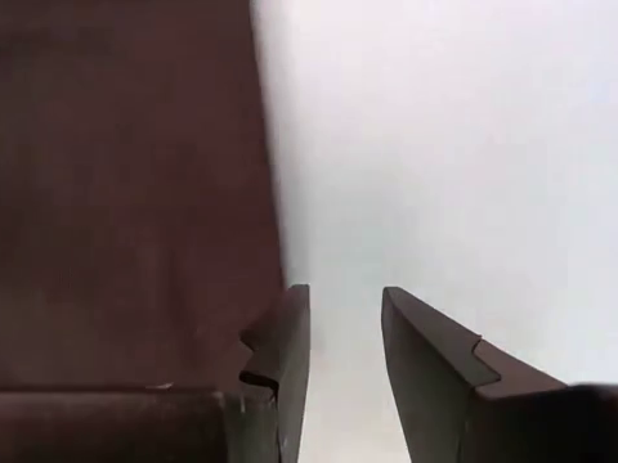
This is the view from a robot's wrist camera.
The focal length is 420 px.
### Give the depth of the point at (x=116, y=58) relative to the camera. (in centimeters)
The camera is 12cm from the point at (x=116, y=58).

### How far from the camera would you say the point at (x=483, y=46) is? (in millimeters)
The depth is 134mm.

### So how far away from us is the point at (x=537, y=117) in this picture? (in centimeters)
The point at (x=537, y=117) sits about 14cm away.

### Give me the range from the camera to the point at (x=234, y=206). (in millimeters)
131mm.

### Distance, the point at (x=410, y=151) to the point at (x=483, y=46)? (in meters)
Somewhere around 0.04m.

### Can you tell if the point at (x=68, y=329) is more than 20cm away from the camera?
no

